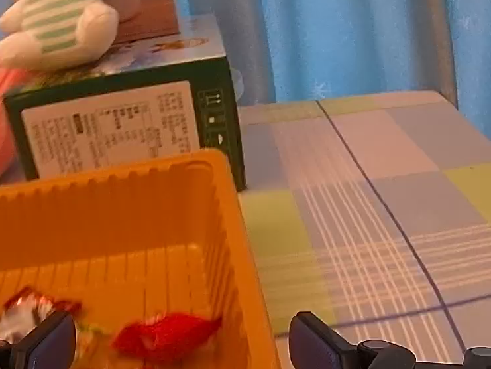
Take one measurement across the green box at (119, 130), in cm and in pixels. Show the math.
Physical size ≈ 20.1 cm
Endpoints: (19, 157), (235, 99)
Apparent size = √((235 - 19)² + (157 - 99)²) = 224 px
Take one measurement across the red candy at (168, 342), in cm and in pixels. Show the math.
Physical size ≈ 2.7 cm
Endpoints: (161, 315), (174, 360)
Apparent size = √((174 - 161)² + (360 - 315)²) = 47 px
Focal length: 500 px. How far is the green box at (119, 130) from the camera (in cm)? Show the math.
Distance from the camera = focal length × physical size / apparent size = 500 × 20.1 / 224 = 44.9 cm
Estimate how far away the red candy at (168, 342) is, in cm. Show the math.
Distance from the camera = focal length × physical size / apparent size = 500 × 2.7 / 47 = 28.7 cm
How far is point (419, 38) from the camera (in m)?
0.589
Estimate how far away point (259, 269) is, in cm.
35.5
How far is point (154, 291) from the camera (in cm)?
34.7
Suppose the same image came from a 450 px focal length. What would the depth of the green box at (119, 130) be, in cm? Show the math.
Distance from the camera = focal length × physical size / apparent size = 450 × 20.1 / 224 = 40.4 cm
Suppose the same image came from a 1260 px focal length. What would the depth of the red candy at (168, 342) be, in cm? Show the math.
Distance from the camera = focal length × physical size / apparent size = 1260 × 2.7 / 47 = 72.4 cm
